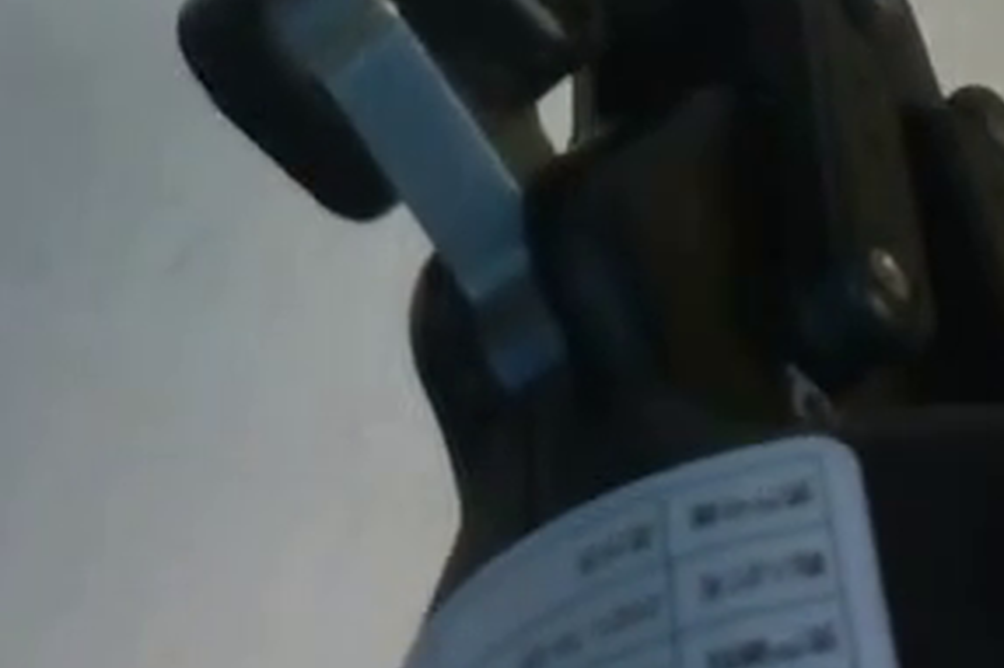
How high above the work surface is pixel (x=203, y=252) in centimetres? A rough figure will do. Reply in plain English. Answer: Pixel (x=203, y=252) is 0 cm above the work surface.
